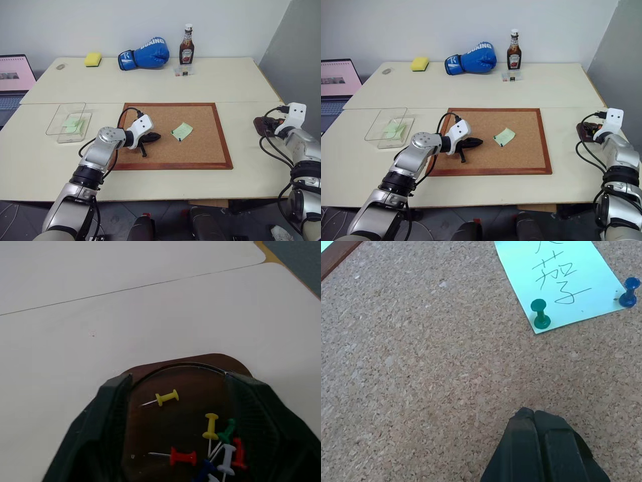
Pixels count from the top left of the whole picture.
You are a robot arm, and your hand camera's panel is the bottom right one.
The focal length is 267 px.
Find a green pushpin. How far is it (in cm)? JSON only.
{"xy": [541, 314], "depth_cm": 11.9}
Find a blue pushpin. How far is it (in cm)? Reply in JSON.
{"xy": [628, 292], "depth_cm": 12.1}
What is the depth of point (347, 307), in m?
0.150
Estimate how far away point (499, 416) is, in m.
0.109
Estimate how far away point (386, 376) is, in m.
0.125
